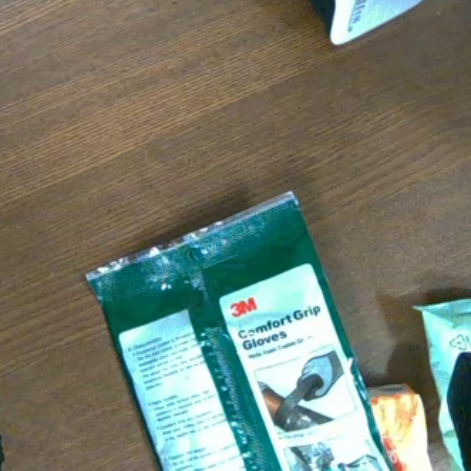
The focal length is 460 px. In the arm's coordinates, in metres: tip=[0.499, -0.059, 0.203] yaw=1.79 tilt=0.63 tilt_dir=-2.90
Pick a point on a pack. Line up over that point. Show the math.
Pack: pixel (244, 376)
Where the gripper would land: (228, 327)
Error right in the picture ~ 0.009 m
Error up in the picture ~ -0.028 m
Picture right, in the arm's axes = (cos(yaw), sin(yaw)) = (cos(1.79), sin(1.79)) = (-0.217, 0.976)
Picture up, in the arm's axes = (-sin(yaw), cos(yaw)) = (-0.976, -0.217)
Move = error right * picture right + error up * picture up = 0.009 * (-0.217, 0.976) + (-0.028) * (-0.976, -0.217) = (0.025, 0.015) m
New position = tip + move = (0.499, -0.059) + (0.025, 0.015) = (0.524, -0.044) m
Length of the move = sqrt(0.025**2 + 0.015**2) = 0.029 m
Lined up to begin with (within 0.02 m)? 0.029 >= 0.02, so no
